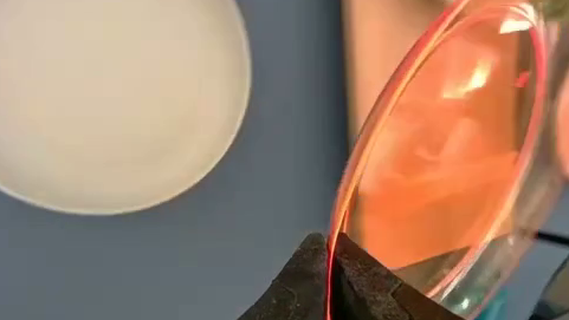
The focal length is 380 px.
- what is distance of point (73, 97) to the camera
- Looks like 25.7 centimeters.
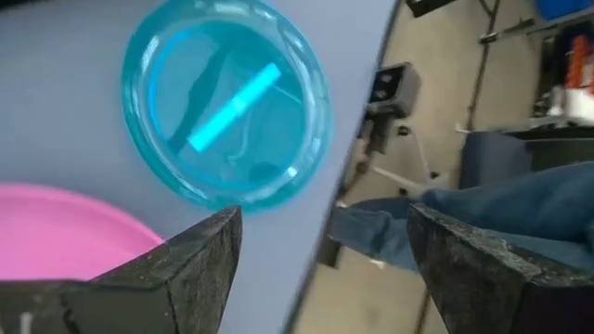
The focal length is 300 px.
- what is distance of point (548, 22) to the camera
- Looks like 173.5 centimeters.
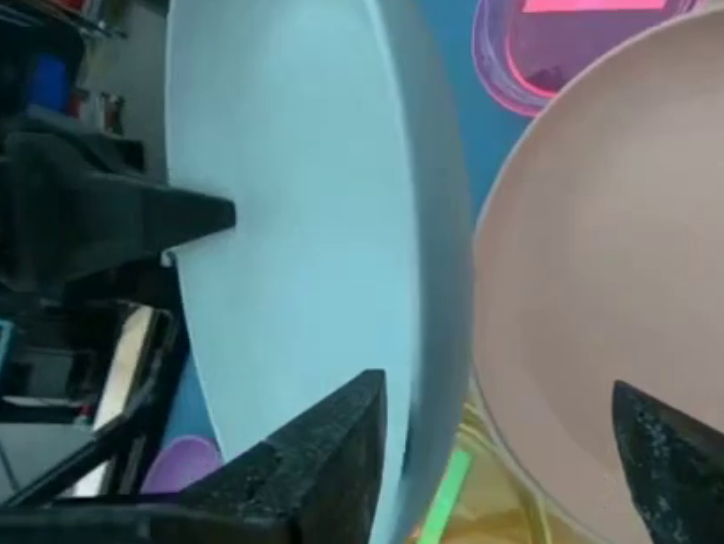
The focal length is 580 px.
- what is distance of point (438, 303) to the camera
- Looks like 10.2 centimeters.
